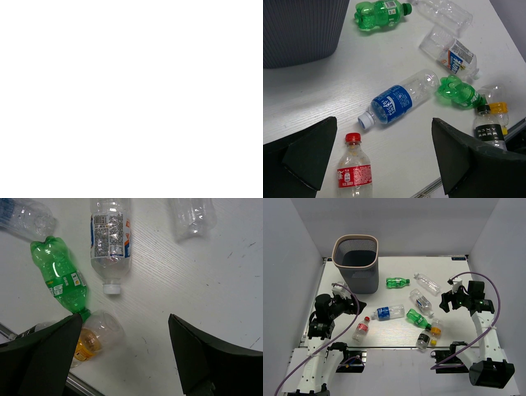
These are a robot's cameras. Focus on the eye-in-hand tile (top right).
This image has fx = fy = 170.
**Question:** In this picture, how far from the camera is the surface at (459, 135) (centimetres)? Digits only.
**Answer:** 10.0

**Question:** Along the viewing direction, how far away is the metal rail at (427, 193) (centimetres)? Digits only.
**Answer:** 37.6

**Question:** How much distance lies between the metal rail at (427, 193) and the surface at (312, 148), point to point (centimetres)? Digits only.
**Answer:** 34.9

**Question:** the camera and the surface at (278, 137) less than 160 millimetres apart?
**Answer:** No

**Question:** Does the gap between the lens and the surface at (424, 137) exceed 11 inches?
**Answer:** Yes

